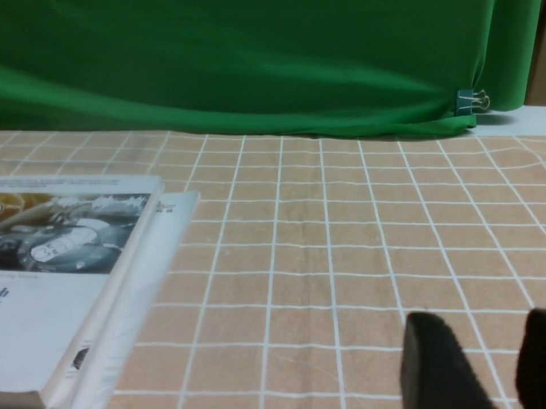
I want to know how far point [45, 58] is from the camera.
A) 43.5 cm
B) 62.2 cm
B
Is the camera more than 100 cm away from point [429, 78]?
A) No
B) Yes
A
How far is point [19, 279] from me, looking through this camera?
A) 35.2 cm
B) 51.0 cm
A
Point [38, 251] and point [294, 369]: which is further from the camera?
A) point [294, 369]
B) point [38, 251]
B
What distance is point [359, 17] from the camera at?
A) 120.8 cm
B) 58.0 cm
B
